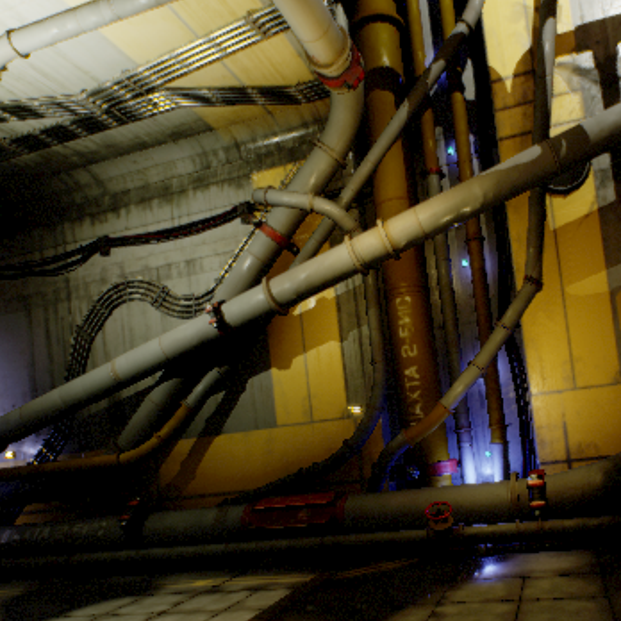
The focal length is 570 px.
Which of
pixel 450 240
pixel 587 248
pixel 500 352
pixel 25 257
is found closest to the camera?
pixel 587 248

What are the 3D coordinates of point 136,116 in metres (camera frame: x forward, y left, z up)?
(10.26, 2.61, 2.93)

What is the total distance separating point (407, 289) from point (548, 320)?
7.34 feet

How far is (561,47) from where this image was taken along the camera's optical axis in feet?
29.6

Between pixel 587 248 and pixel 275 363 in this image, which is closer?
pixel 587 248

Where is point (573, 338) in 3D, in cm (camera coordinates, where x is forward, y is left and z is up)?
(811, -397, -41)

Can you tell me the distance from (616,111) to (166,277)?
7.89 meters

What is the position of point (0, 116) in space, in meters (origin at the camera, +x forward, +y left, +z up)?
(10.06, 4.48, 2.75)

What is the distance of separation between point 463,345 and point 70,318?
7622mm

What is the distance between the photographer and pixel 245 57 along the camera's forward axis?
909 cm

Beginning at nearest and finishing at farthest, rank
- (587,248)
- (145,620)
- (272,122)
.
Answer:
(145,620) < (587,248) < (272,122)

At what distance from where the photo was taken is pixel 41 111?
9.98 meters

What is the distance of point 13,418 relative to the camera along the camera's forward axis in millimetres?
10598

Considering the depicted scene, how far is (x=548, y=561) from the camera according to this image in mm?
5620

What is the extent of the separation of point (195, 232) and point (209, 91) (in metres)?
2.51

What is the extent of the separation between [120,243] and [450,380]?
6.78 metres

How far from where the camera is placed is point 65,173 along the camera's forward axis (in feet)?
39.9

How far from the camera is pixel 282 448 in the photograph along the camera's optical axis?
975cm

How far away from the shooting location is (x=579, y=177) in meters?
8.48

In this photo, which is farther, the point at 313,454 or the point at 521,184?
the point at 313,454

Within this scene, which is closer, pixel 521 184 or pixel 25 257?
pixel 521 184

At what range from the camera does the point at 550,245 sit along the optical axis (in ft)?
27.9

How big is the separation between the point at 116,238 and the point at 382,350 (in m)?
5.72
